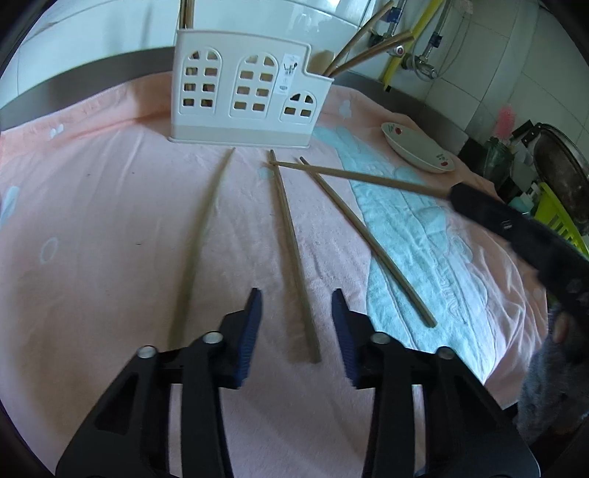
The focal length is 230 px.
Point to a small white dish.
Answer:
(416, 151)

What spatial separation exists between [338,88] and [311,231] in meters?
0.350

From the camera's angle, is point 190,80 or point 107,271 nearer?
point 107,271

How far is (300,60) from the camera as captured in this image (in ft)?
0.636

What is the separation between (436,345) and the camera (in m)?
0.154

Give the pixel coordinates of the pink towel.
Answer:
[91,221]

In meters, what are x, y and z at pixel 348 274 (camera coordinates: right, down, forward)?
(0.042, 0.030, 0.179)

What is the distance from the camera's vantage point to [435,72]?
34.3cm

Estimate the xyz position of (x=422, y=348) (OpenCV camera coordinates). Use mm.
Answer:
(104, 91, 150)

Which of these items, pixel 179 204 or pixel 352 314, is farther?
pixel 179 204

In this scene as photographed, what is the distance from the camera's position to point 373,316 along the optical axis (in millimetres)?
160

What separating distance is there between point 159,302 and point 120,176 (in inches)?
5.92

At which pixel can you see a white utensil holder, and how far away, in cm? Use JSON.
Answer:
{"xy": [242, 88], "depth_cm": 20.6}

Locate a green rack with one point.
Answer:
(560, 217)

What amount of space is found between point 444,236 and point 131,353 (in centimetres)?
35.1

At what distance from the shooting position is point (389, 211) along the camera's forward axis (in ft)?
0.841

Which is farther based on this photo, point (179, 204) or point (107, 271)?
point (179, 204)

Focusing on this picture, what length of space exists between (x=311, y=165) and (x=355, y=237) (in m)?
0.107

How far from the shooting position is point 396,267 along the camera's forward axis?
0.636 feet

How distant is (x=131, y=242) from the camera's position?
0.139 meters

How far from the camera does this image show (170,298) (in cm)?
12.5
